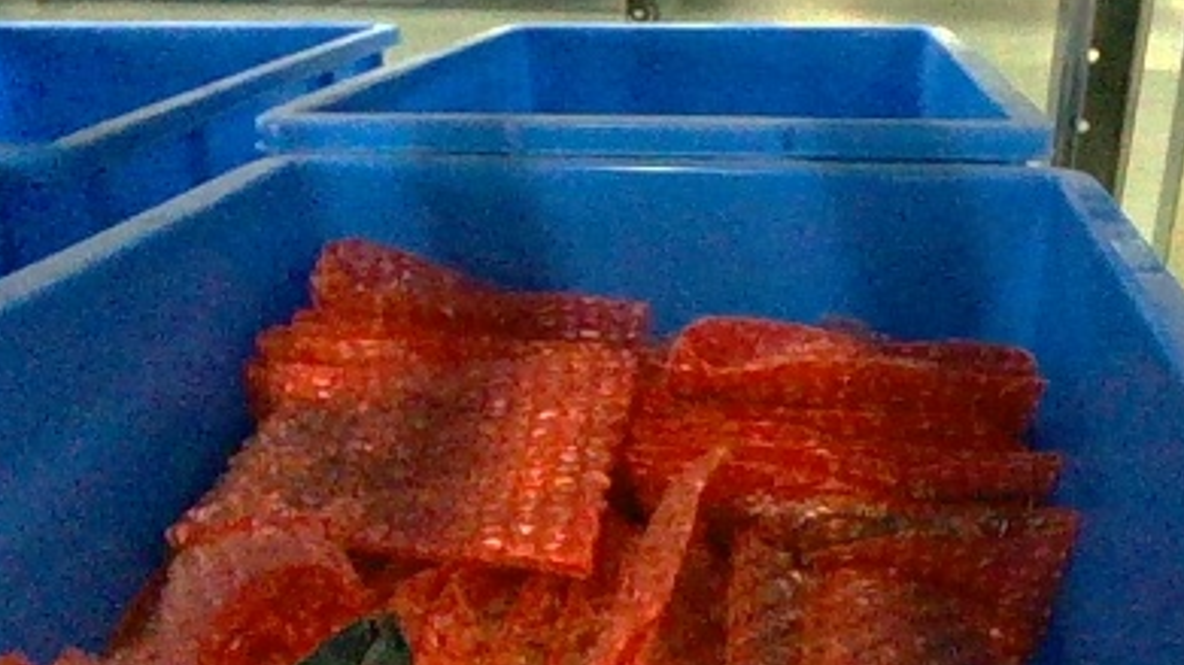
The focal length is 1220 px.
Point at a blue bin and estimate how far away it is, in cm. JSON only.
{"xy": [848, 92], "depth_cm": 94.5}
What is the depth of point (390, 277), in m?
0.49
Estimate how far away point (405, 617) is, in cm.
34.1
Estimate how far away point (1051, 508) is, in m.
0.43
